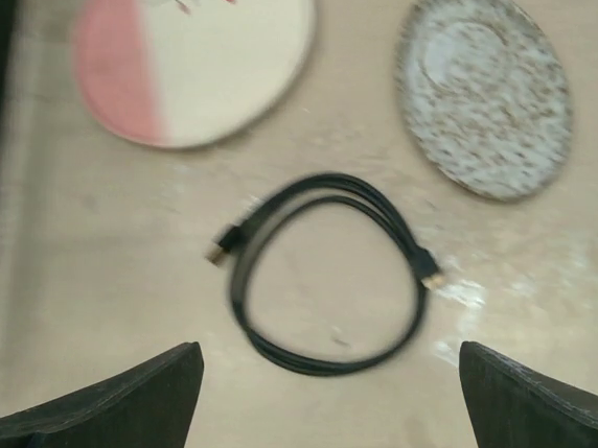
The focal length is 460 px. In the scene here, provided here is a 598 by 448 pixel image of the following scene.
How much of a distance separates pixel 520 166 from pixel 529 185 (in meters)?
0.016

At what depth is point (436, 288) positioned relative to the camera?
299 millimetres

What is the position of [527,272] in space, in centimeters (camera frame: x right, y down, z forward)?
(15.2, 3.2, 28.9)

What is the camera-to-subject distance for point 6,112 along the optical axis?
0.418 meters

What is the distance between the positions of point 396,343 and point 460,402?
0.054 metres

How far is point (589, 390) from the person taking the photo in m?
0.263

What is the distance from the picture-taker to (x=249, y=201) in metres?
0.346

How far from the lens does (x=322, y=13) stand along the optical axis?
1.240ft

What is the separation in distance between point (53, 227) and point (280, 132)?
0.197 meters

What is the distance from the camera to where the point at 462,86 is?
328 mm

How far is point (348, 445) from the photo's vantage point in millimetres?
285

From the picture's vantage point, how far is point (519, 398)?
0.094m

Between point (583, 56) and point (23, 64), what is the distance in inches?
18.53

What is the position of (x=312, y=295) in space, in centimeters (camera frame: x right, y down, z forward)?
(1.0, 5.0, 31.7)

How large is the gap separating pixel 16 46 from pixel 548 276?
19.28 inches

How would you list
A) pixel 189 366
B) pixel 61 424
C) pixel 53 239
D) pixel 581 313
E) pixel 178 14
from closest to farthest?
pixel 61 424
pixel 189 366
pixel 581 313
pixel 53 239
pixel 178 14

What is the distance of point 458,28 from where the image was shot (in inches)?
13.44

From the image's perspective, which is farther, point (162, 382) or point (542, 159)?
point (542, 159)

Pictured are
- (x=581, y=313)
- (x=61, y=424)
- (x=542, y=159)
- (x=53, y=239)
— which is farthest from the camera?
(x=53, y=239)

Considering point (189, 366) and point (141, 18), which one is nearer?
point (189, 366)

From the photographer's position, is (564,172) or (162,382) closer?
(162,382)

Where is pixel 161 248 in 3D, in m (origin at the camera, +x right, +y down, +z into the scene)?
(-0.103, 0.019, 0.351)

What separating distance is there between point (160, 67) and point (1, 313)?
9.13 inches
